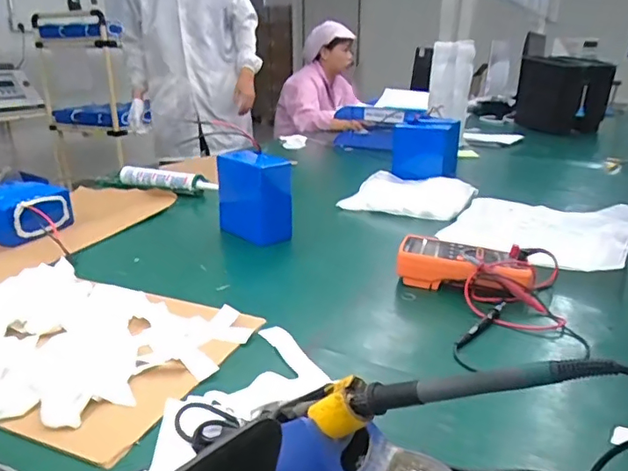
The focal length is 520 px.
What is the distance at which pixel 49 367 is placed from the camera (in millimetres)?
523

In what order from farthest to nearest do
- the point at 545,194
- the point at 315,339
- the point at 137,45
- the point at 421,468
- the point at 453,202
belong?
the point at 137,45
the point at 545,194
the point at 453,202
the point at 315,339
the point at 421,468

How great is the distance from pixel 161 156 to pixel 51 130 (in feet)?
2.72

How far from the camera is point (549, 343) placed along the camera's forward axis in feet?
1.99

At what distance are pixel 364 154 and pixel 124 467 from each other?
4.259 ft

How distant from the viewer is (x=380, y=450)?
0.41 m

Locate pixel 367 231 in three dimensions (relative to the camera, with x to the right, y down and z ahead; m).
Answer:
(0.100, -0.007, 0.975)

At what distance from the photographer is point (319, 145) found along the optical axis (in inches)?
66.18

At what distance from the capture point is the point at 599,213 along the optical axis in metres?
0.96

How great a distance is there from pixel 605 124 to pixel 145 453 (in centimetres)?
259.7

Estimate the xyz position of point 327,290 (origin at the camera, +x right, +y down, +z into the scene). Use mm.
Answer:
(19, 80, 761)

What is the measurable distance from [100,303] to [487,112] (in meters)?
1.96

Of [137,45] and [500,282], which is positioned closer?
[500,282]

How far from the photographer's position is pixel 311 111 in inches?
75.04

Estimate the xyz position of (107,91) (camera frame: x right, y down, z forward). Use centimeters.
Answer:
(-92.6, -64.4, 233.6)

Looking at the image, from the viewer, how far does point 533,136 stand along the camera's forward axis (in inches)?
68.90

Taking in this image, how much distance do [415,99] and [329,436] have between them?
1.39 m

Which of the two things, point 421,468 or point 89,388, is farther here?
point 89,388

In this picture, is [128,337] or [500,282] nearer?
[128,337]

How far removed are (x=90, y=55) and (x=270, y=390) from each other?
216.9 cm

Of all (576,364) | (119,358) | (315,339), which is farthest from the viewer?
(315,339)

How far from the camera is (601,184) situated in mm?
1247

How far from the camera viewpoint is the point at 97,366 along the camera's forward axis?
0.53 meters
